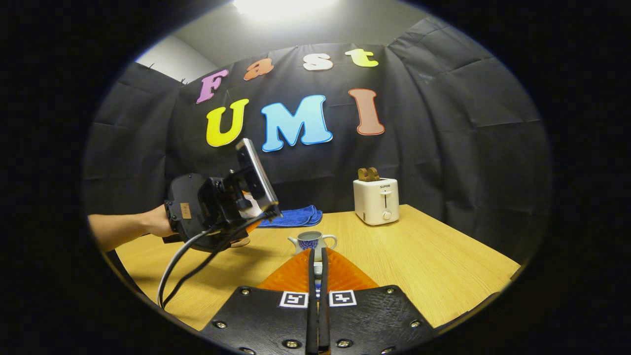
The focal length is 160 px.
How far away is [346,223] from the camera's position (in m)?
0.559

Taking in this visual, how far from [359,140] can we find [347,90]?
0.341m

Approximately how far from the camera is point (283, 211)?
0.727 m

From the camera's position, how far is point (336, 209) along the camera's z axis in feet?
2.410

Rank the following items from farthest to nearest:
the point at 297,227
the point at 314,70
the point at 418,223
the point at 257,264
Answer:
the point at 314,70
the point at 297,227
the point at 418,223
the point at 257,264

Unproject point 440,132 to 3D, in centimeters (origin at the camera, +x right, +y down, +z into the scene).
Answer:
(62.6, -27.8, 57.3)

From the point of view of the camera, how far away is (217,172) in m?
0.756

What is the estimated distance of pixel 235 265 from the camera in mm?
297

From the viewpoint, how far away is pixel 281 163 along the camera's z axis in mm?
740

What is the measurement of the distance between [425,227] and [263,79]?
1193mm

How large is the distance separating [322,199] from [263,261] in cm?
45.8

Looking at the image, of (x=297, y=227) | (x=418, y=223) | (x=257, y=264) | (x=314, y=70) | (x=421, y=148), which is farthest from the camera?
(x=314, y=70)

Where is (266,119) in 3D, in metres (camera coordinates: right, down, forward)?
(-0.259, -0.375, 0.746)

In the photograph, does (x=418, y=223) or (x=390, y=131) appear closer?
(x=418, y=223)

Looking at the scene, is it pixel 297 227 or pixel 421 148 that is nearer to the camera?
pixel 297 227

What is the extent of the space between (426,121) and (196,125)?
4.598 feet

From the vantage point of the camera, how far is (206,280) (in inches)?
8.24

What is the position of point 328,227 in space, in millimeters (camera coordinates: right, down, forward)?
(44, 187, 551)

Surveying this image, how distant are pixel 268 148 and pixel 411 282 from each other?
2.596ft

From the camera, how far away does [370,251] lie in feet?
1.077

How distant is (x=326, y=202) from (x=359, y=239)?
34.5 centimetres

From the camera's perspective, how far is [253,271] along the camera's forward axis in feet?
0.916

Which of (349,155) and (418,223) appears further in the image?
(349,155)
